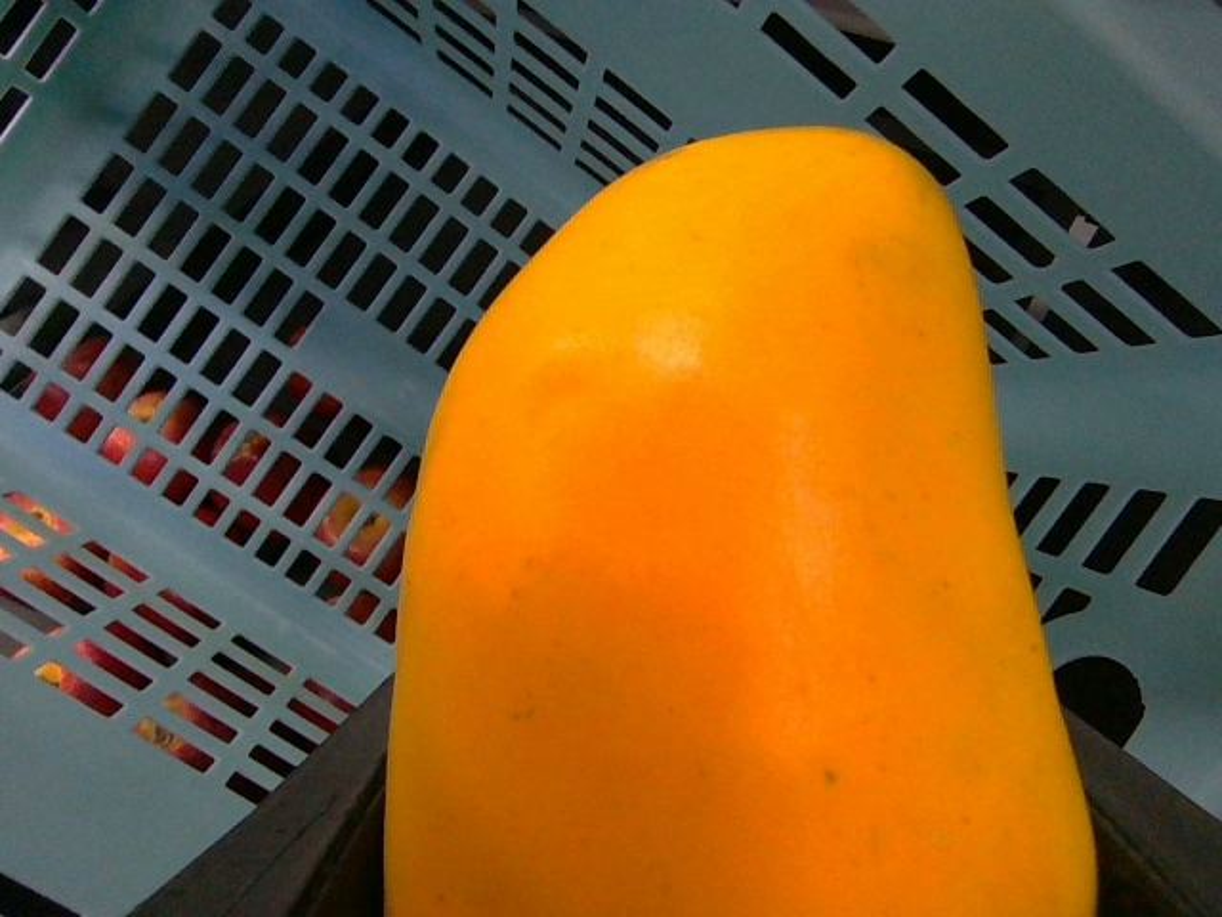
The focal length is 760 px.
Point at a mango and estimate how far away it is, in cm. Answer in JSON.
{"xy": [722, 658], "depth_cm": 5.8}
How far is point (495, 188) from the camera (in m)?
0.283
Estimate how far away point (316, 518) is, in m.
0.286
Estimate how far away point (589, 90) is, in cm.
22.3
